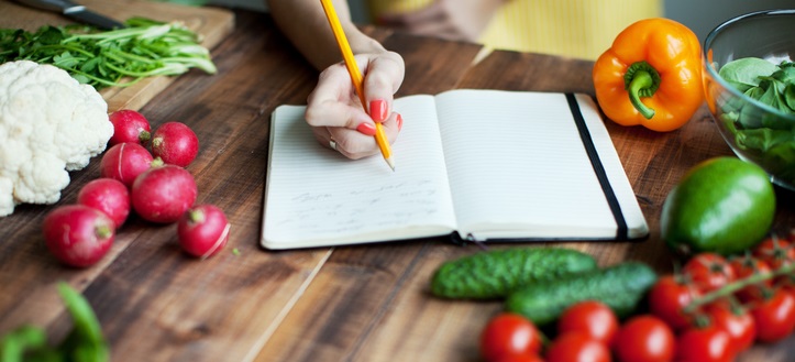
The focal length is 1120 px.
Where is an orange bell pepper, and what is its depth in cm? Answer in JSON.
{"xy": [651, 75], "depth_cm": 93.5}
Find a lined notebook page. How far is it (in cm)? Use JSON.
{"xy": [355, 186], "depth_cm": 87.6}
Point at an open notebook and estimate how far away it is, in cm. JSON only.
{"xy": [456, 175], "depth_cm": 87.8}
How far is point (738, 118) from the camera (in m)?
0.849
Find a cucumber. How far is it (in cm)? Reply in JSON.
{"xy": [506, 272], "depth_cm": 76.6}
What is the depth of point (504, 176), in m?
0.872
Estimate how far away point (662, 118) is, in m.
0.935
